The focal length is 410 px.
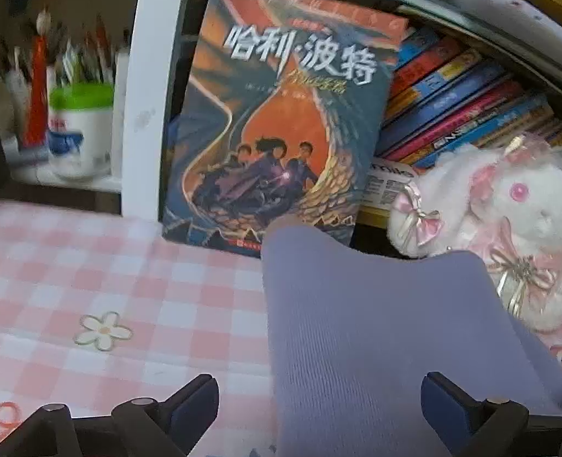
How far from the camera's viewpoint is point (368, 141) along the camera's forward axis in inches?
12.41

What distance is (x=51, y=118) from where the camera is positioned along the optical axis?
0.40 meters

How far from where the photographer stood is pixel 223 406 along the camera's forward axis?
0.21 metres

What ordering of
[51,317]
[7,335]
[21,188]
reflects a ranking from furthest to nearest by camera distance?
[21,188] → [51,317] → [7,335]

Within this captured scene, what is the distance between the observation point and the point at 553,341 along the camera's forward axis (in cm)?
32.6

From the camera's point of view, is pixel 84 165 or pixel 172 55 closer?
pixel 172 55

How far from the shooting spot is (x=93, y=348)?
0.23 m

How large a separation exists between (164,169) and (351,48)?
192 millimetres

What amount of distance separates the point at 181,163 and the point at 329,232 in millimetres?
139

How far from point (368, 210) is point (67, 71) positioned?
1.374 ft

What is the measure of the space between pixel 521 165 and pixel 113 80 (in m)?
0.49

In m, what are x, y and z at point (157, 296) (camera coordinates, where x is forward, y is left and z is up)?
(0.290, 0.092, -0.048)

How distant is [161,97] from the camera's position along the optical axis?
12.98 inches

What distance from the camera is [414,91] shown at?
411 millimetres

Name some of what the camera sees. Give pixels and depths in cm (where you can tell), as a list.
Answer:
- large upright book (281, 122): 32.0 cm
- pink checked mat (46, 287): 27.3 cm
- folded lavender garment (375, 341)

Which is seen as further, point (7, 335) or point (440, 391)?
point (7, 335)

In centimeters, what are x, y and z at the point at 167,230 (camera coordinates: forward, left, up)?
(35.3, 10.0, 0.0)

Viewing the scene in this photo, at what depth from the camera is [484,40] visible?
34.0 centimetres
